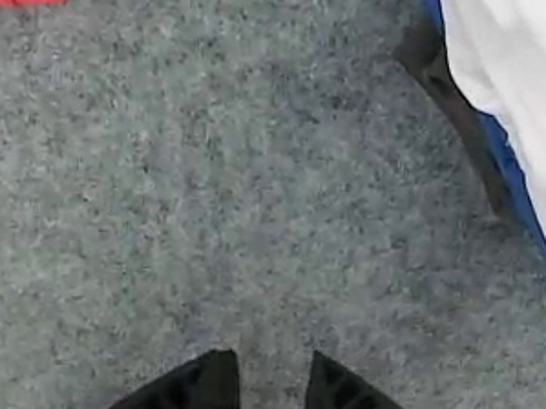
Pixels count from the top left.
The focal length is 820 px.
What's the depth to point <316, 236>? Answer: Roughly 0.239 metres.
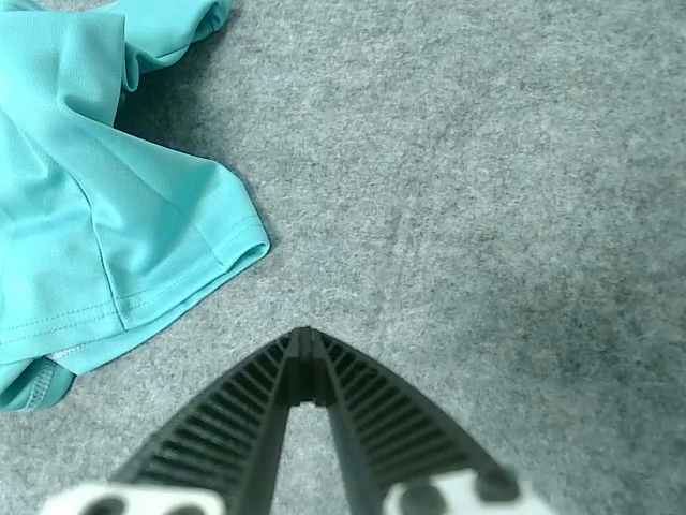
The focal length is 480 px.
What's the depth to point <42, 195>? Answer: Roughly 0.244 metres.
